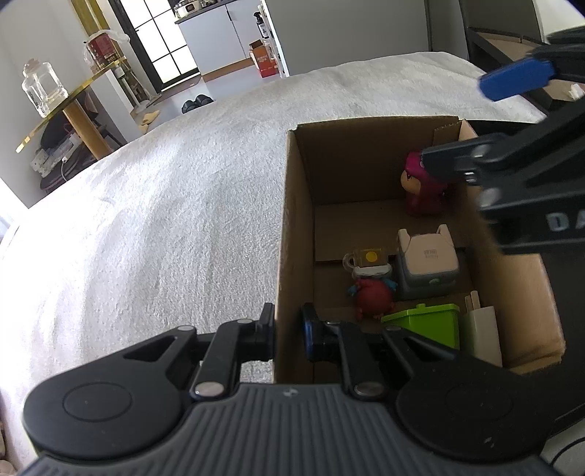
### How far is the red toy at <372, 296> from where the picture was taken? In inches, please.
6.6 inches

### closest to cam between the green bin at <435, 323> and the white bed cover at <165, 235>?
the green bin

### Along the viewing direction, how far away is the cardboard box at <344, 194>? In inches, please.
9.0 inches

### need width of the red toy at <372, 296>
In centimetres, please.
2.5 centimetres

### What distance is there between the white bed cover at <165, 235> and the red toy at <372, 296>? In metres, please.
0.240 metres

